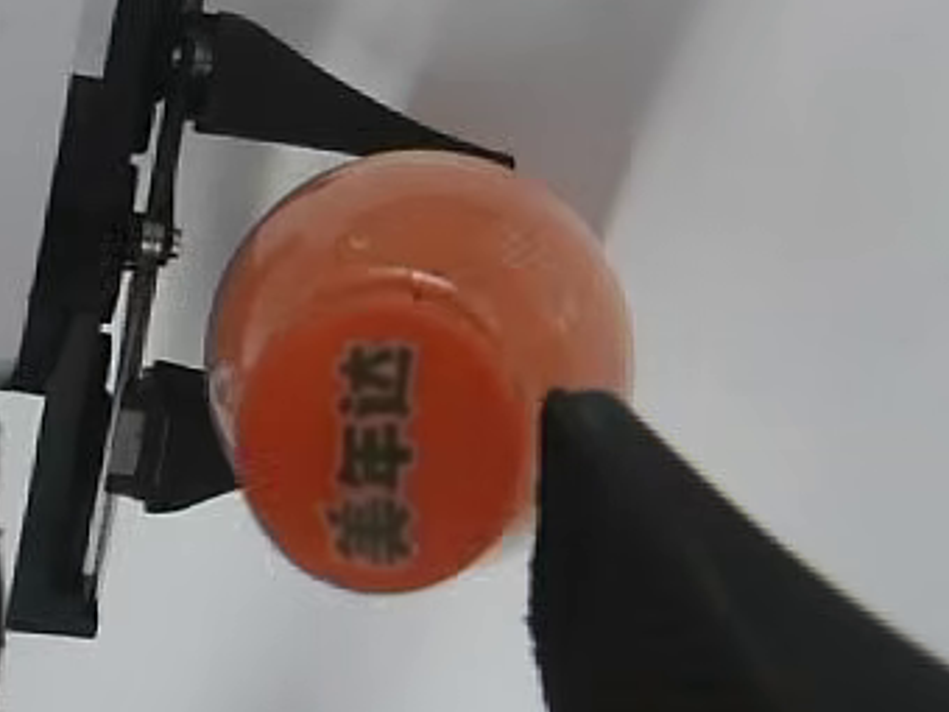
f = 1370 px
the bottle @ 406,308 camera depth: 135 mm
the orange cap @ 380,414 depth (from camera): 133 mm
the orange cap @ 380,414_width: 29 mm
